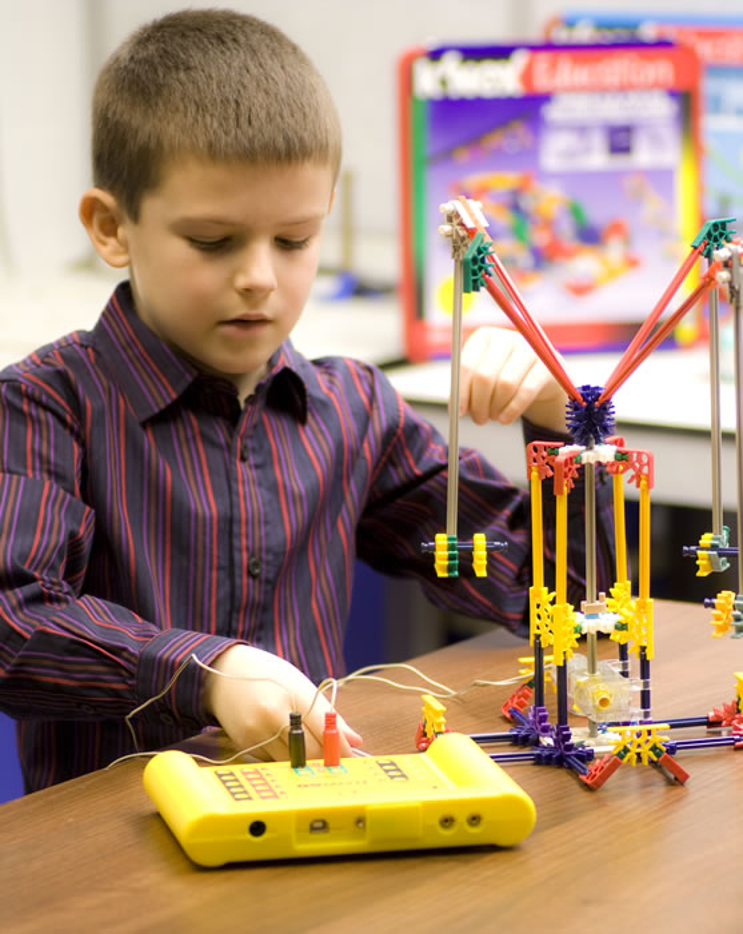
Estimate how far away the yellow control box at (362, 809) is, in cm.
130.2
